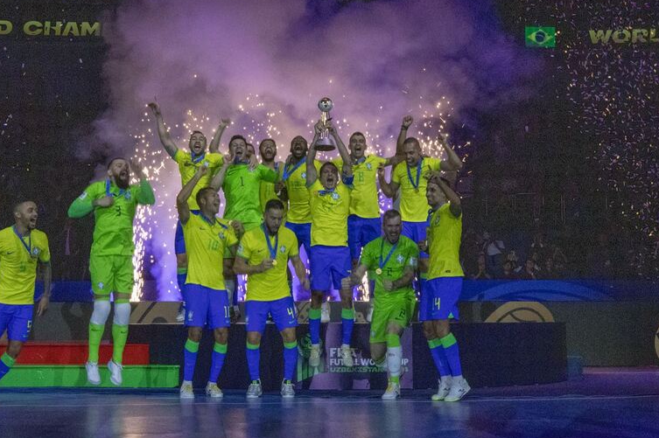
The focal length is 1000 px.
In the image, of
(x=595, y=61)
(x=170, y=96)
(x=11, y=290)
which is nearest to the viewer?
(x=11, y=290)

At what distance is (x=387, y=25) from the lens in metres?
24.9

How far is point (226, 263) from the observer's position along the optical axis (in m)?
11.0

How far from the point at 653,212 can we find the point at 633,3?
7.20 meters

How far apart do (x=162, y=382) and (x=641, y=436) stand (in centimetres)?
611

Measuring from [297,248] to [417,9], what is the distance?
1583 cm

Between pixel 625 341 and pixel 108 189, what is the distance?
9.08m

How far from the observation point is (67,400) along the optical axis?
10497 mm

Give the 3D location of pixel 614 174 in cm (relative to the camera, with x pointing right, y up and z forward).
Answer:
(690, 108, 2418)

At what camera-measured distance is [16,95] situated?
24.9 metres

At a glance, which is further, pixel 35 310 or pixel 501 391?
pixel 35 310

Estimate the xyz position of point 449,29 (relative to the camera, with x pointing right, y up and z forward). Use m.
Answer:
(3.06, 4.85, 25.46)

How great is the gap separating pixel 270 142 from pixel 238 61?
11.9 metres

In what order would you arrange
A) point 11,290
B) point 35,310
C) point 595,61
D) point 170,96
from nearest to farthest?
point 11,290
point 35,310
point 170,96
point 595,61

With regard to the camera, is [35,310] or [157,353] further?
[35,310]

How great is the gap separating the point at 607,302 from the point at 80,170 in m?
13.2

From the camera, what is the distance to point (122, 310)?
1112 centimetres

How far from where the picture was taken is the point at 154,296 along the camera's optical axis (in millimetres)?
21384

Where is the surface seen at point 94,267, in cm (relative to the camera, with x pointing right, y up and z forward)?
(-263, -54, 1120)

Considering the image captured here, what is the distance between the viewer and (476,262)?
67.1 feet

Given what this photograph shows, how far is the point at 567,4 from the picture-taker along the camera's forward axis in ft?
90.3

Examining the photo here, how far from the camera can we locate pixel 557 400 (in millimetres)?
10332

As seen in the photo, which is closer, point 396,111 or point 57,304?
point 57,304
